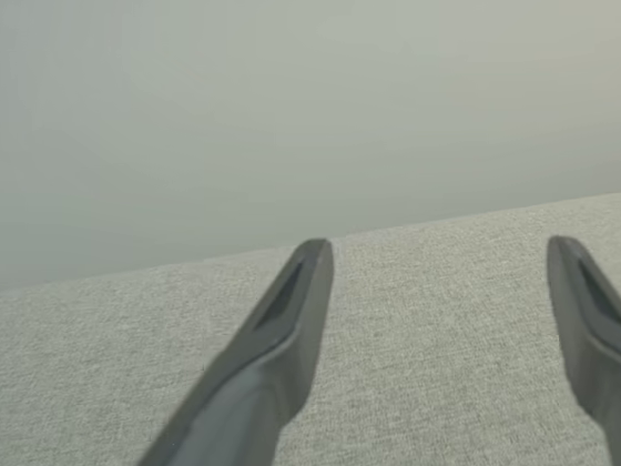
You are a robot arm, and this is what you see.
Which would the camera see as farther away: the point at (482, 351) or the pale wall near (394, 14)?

The pale wall near (394, 14).

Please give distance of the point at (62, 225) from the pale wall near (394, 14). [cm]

They're about 39.3 centimeters apart.

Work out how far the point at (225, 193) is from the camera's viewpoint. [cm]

Around 57.3 centimeters.

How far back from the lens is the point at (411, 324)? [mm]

Close to 248 millimeters.

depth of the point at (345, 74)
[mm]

The depth is 502 millimeters.

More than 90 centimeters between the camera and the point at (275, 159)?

no

